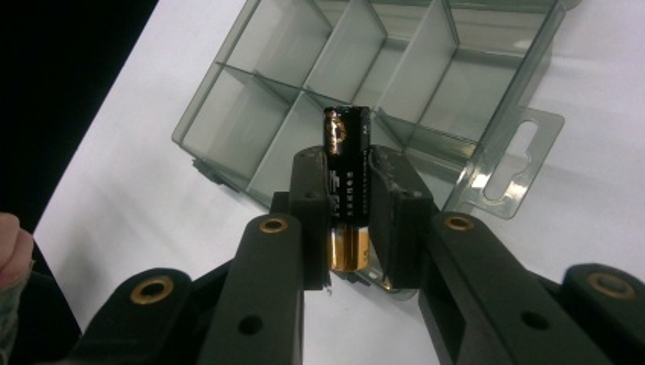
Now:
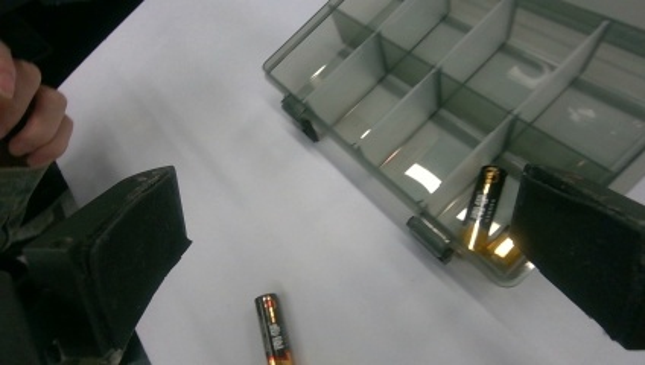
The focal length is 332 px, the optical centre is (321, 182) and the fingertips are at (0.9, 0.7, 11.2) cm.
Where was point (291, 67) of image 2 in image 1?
[203, 128]
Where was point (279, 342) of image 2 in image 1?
out of view
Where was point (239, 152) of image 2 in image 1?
[184, 220]
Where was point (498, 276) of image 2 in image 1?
[389, 291]
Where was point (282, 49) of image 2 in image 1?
[185, 117]
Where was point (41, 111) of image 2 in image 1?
out of view
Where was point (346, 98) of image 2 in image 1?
[259, 140]
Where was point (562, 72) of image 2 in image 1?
[415, 50]
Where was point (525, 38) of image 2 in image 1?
[398, 28]
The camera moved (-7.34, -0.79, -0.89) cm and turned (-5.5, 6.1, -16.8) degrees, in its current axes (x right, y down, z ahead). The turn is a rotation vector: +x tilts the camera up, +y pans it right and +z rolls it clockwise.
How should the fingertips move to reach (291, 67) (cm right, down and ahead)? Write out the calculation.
Match in image 1: (203, 128)
Lens distortion: small
With the camera's turn undone = (203, 128) rotated by (5.5, -6.1, 16.8) degrees = (186, 52)
Disparity in x = 186 - 291 = -105 px
Pixels from centre = 186 - 321 = -135 px
Depth = (focal length · move right - pixels from centre · move ahead) / disparity = (332 · (-7.34) - (-135) · (-0.89)) / (-105) = (-2436.88 - 120.15) / (-105) = -2557.03 / (-105) = 24.4 cm
Right of the camera = (x - centre x) · depth / focal length = (291 - 321) · 24.4 / 332 = -2.2 cm
Down from the camera = (y - centre y) · depth / focal length = (67 - 182) · 24.4 / 332 = -8.5 cm
From the fingertips = (right, down, depth) - fingertips = (-2.2, -8.5, 24.4) - (0.9, 0.7, 11.2) = (-3.1, -9.2, 13.2) cm
If I closed now, would that point be between the fingertips? no
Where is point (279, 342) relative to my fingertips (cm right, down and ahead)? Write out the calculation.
Match in image 1: out of view, so can't triangulate
Depth by eye ≈ 18.9 cm
Right of the camera = (x - centre x) · depth / focal length = (279 - 321) · 18.9 / 332 = -2.4 cm
Down from the camera = (y - centre y) · depth / focal length = (342 - 182) · 18.9 / 332 = 9.1 cm
From the fingertips = (right, down, depth) - fingertips = (-2.4, 9.1, 18.9) - (0.9, 0.7, 11.2) = (-3.3, 8.4, 7.7) cm
If I closed now, would that point be between the fingertips? no
